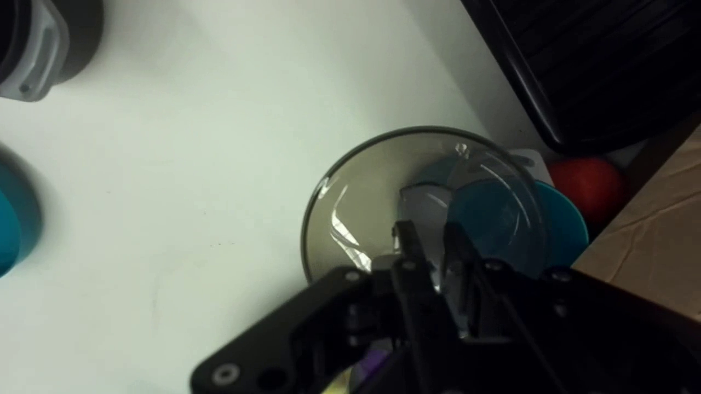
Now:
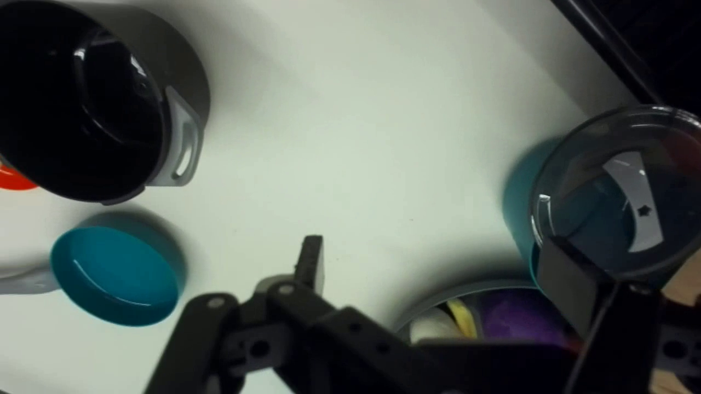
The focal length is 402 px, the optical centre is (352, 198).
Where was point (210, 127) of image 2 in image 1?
[95, 62]
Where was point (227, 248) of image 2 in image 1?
[95, 206]
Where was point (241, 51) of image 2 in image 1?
out of view
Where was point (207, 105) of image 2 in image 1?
[97, 37]
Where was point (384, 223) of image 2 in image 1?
[274, 210]
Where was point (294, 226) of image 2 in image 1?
[176, 195]
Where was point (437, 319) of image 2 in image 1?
hidden
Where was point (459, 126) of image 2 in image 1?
[363, 121]
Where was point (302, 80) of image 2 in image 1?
[210, 35]
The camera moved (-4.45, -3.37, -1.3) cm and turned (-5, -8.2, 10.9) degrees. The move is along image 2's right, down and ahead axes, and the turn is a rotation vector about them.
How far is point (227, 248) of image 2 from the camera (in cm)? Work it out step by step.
Same point in image 1: (95, 206)
Lens distortion: small
Without the rotation = (95, 206) rotated by (5, 8.2, -10.9) degrees = (172, 211)
Parallax in x = 172 - 227 = -55 px
Pixels from centre = 172 - 352 = -180 px
Depth = (focal length * move right - pixels from centre * move ahead) / parallax = (402 * (-4.45) - (-180) * (-1.3)) / (-55) = (-1788.9 - 234) / (-55) = -2022.9 / (-55) = 36.8 cm
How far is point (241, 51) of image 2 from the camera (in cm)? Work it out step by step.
Same point in image 1: out of view, so can't triangulate
Depth by eye ~ 29.0 cm
